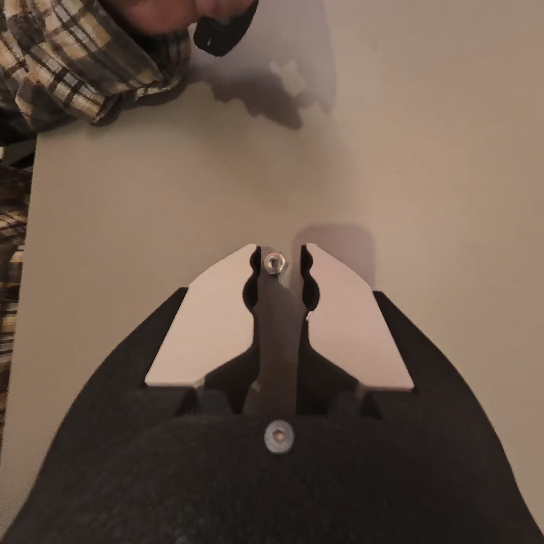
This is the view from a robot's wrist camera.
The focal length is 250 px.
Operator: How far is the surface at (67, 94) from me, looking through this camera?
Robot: roughly 0.202 metres
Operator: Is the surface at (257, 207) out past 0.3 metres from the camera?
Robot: no
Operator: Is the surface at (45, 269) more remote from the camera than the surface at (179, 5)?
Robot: yes
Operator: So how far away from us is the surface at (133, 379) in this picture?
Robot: roughly 0.065 metres
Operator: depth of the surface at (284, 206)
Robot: roughly 0.162 metres
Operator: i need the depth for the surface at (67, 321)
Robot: roughly 0.201 metres
